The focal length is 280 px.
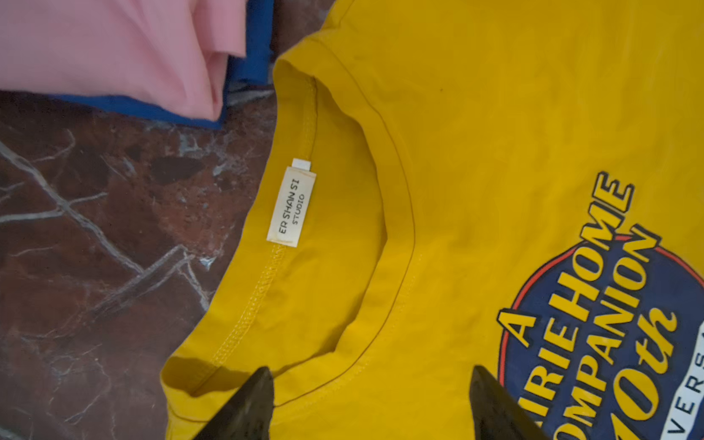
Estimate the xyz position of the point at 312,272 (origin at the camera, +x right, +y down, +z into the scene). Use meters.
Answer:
(-0.022, 0.028, 0.165)

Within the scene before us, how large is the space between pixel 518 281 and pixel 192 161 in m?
0.202

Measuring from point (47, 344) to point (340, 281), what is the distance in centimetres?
15.9

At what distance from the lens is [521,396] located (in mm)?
165

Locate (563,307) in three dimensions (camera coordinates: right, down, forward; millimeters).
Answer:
(132, 51, 168)

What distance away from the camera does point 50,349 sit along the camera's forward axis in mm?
162

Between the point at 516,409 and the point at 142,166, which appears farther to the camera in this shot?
the point at 142,166

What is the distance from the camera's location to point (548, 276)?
0.550ft

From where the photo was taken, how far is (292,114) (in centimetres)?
16.4

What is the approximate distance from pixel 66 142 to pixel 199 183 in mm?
71

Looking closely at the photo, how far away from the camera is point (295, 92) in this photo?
164 mm

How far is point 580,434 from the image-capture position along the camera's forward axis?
0.547ft

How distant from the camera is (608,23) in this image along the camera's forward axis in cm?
16.8

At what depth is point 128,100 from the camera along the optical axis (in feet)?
0.491

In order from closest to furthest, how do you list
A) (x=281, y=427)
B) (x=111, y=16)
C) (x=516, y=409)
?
(x=516, y=409) < (x=111, y=16) < (x=281, y=427)

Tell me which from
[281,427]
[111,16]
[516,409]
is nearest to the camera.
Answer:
[516,409]

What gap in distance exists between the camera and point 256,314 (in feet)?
0.533

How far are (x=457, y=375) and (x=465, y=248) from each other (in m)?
0.070

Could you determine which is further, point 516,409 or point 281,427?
point 281,427

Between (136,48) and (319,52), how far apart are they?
0.083m

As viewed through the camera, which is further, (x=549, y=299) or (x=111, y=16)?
(x=549, y=299)

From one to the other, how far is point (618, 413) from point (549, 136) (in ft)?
0.557

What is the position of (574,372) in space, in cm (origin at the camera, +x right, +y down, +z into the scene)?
(13.9, 8.9, 16.7)
